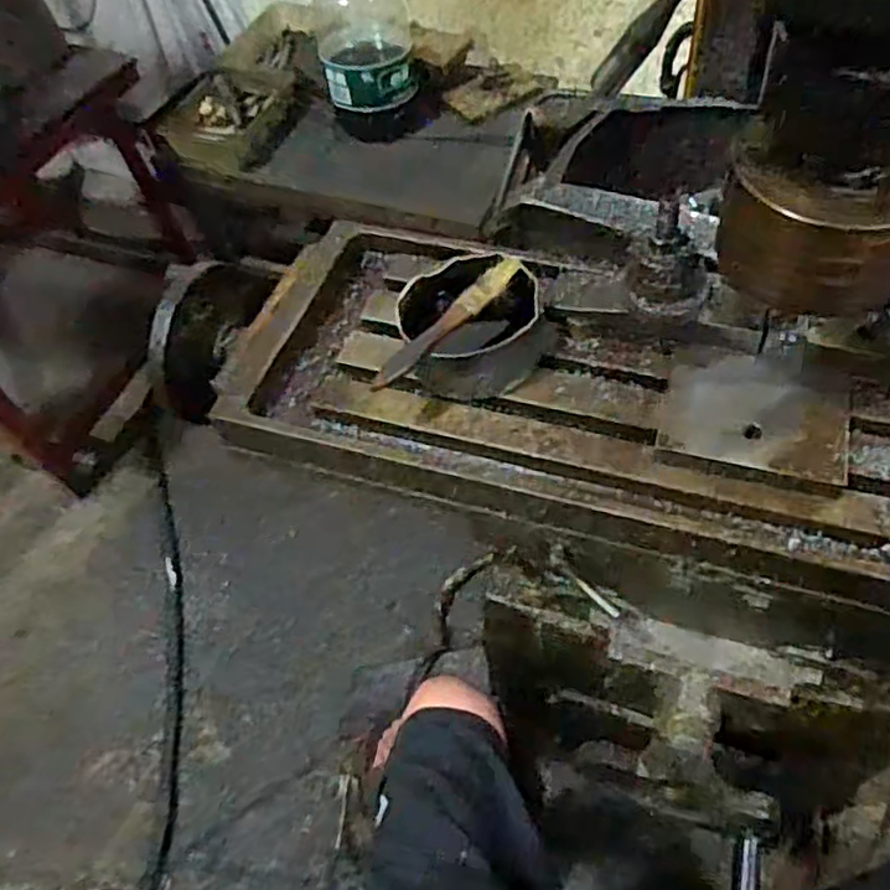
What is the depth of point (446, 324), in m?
0.562
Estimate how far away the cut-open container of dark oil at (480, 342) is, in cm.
59.4
